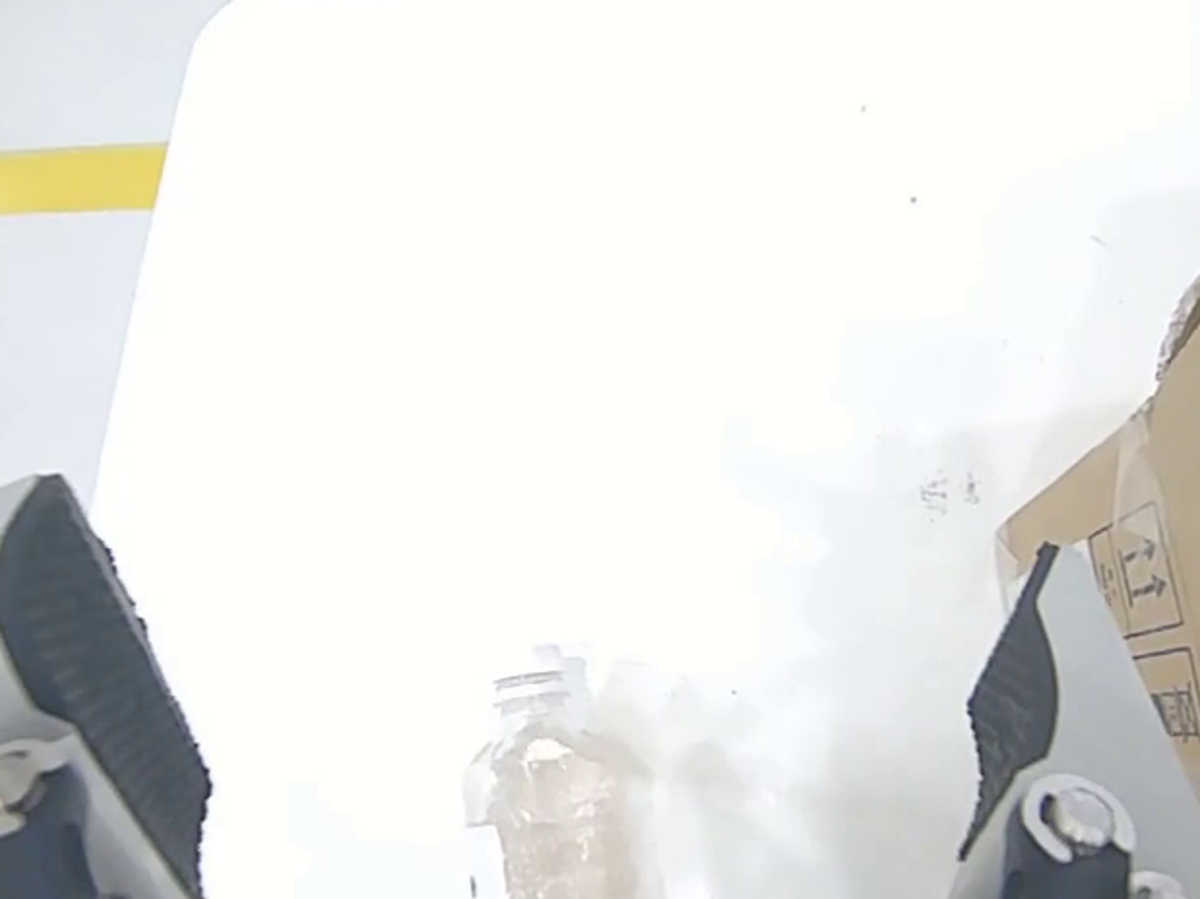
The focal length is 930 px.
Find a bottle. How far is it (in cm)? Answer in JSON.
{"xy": [549, 781], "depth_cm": 39.3}
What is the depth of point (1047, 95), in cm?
42.3
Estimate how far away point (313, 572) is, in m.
0.432
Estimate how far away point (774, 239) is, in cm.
43.2
